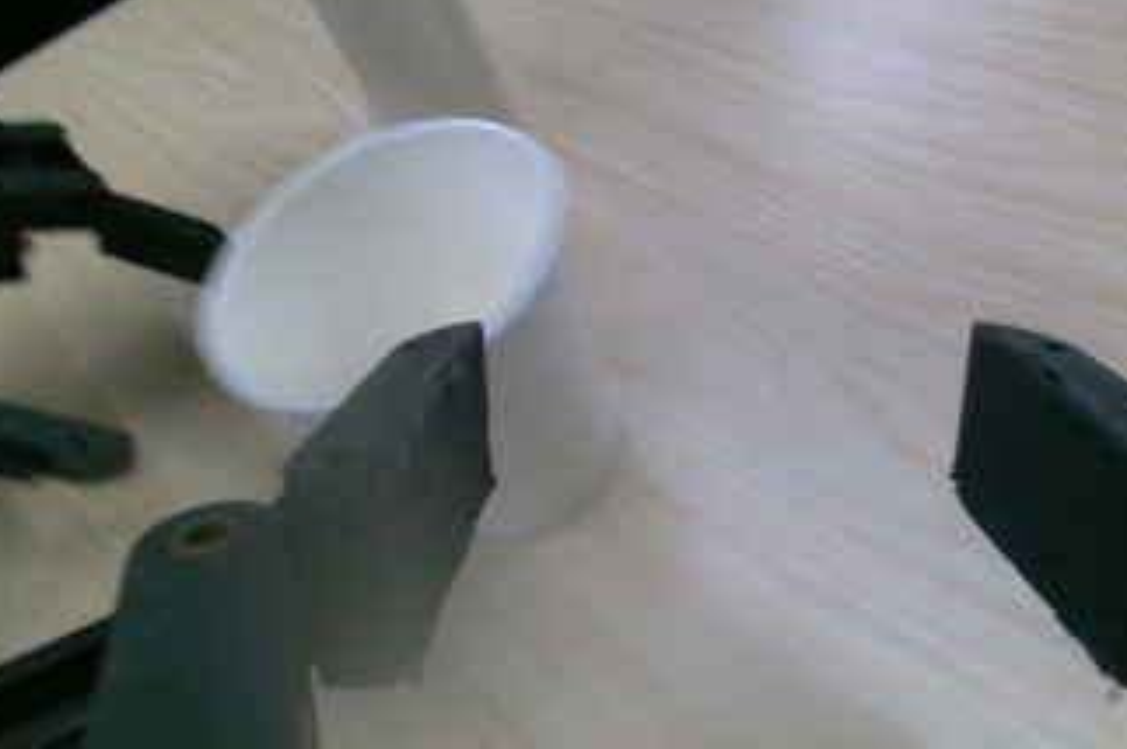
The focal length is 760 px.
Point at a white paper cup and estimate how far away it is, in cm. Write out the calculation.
Location: (407, 243)
Endpoints: (264, 202), (600, 383)
Size in the image = √((600 - 264)² + (383 - 202)²) = 382 px
Actual size ≈ 9.1 cm
Distance from the camera = focal length · actual size / size in the image = 760 · 9.1 / 382 = 18.1 cm
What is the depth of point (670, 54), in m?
0.334
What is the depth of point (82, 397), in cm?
28.1
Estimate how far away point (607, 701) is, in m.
0.181
